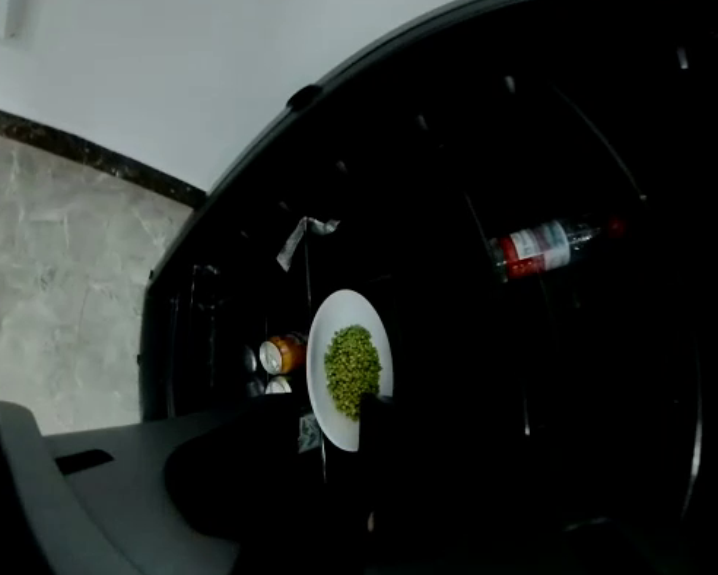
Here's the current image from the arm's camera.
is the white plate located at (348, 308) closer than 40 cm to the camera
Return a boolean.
true
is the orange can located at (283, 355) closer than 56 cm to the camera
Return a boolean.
true
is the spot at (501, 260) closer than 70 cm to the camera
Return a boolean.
true
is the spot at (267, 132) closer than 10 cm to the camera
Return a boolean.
false
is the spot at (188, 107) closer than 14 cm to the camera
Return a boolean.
false
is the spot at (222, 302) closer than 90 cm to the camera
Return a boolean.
true
